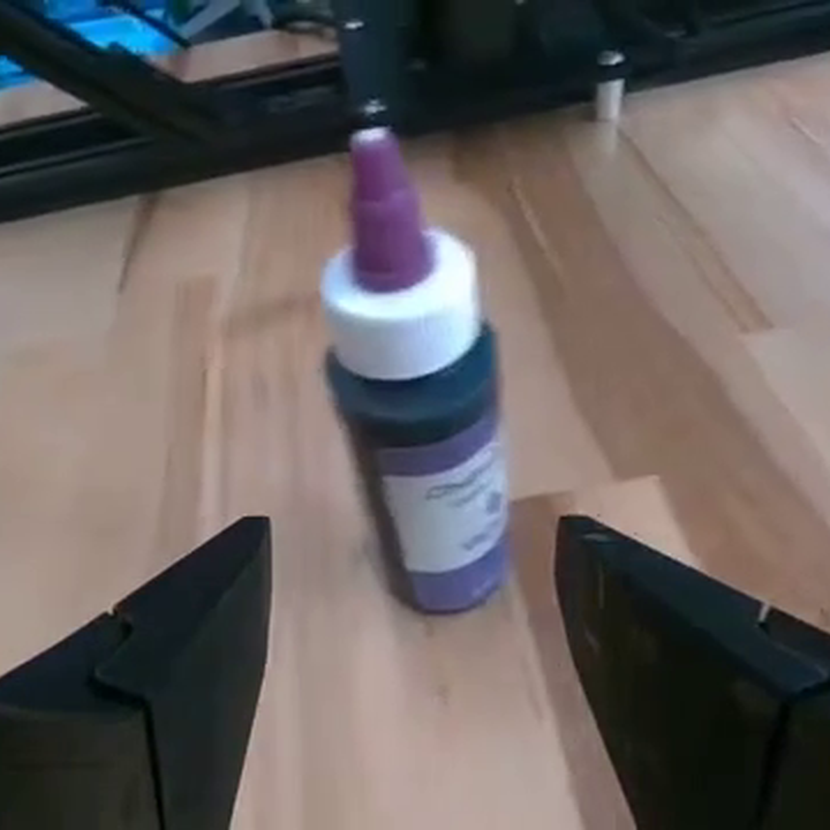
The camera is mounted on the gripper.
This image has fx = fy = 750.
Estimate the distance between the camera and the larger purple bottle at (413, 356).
About 13.0 centimeters.
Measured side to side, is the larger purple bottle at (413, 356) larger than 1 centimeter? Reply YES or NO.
YES.
